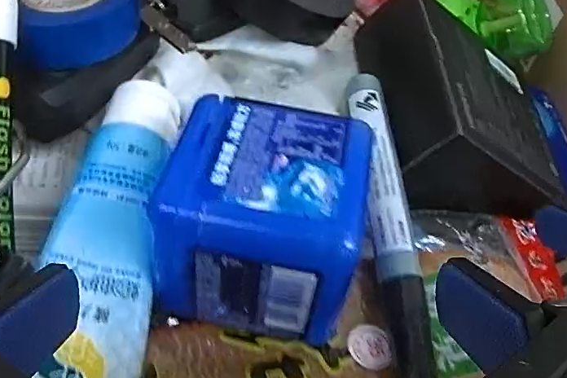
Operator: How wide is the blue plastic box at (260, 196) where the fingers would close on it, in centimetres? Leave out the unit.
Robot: 5.5
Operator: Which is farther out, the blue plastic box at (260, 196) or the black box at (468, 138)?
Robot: black box
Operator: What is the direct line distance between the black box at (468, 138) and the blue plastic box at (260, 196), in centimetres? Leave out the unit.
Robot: 10.3
